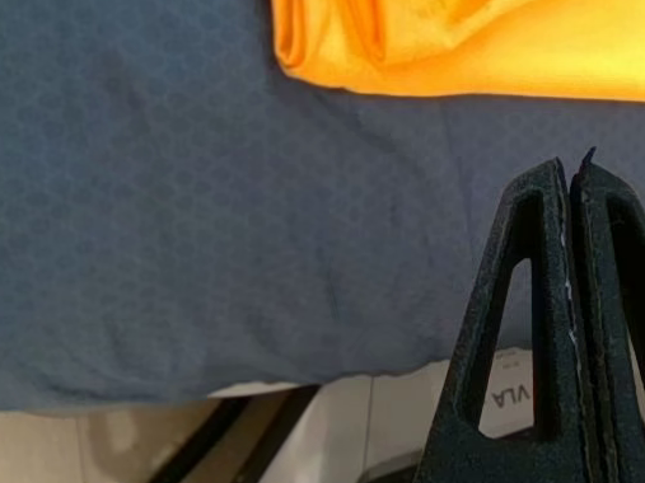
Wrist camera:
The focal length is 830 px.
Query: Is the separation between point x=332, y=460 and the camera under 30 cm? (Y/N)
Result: N
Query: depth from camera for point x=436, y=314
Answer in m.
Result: 0.398 m
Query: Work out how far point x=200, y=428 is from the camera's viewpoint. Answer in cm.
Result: 87.5 cm
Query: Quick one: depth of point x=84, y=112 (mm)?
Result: 288 mm
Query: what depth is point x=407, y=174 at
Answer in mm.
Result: 325 mm
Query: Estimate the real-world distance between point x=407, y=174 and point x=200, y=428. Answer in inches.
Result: 24.0 in
